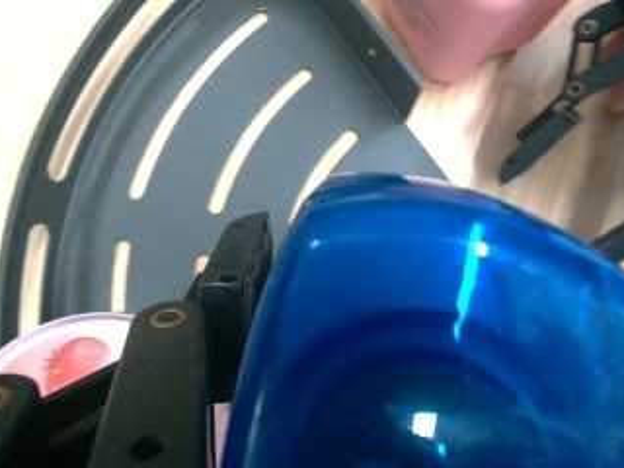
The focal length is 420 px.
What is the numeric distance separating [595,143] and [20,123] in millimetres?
292

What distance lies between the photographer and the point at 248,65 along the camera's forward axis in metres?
0.218

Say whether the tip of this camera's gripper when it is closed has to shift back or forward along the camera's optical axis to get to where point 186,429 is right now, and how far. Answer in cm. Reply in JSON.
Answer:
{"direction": "back", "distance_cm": 6.2}

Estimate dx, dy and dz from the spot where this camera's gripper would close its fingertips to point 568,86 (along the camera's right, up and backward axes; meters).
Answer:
(0.093, 0.066, -0.053)

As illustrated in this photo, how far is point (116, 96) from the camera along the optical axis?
211 mm

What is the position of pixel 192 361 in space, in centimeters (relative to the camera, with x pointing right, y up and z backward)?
(-1.8, -1.9, -6.4)

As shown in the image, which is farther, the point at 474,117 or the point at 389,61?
the point at 474,117

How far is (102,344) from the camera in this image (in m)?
0.127

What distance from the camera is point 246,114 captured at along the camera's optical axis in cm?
21.3

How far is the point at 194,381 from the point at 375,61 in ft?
0.584

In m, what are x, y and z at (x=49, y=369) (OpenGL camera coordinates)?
(-0.079, -0.041, -0.126)

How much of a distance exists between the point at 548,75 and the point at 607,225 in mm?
81

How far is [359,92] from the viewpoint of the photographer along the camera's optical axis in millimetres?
215

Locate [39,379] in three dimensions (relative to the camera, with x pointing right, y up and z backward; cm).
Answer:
(-8.2, -4.4, -12.5)

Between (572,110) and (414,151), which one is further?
(414,151)

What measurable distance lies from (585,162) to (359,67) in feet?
0.399

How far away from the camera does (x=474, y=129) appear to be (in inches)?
8.35

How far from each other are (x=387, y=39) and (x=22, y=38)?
0.193 metres

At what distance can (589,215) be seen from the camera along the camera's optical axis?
0.673 ft

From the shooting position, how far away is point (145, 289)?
7.83 inches

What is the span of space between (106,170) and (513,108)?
0.677 ft

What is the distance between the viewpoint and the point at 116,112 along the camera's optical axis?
211 mm

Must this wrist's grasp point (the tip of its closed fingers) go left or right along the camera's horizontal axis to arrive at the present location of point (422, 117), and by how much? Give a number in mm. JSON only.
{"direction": "right", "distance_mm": 47}

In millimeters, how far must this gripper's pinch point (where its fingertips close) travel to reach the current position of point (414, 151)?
116
